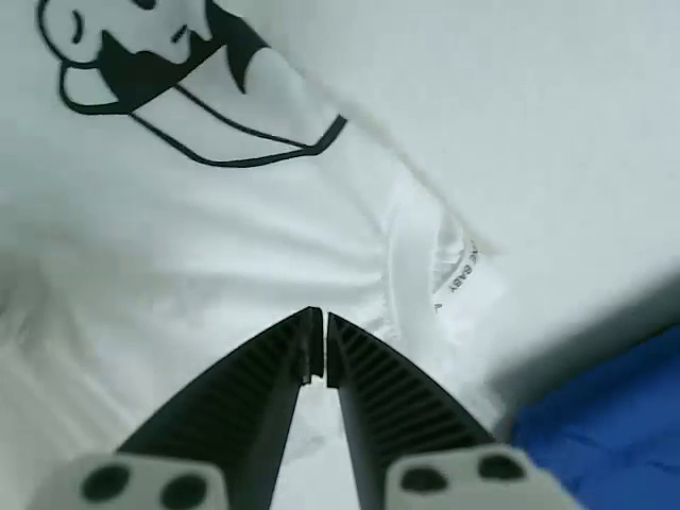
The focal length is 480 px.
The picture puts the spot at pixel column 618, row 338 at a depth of 226 mm.
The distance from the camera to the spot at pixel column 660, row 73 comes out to 191 mm.
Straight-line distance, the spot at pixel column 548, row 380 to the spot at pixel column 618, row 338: 37 mm.
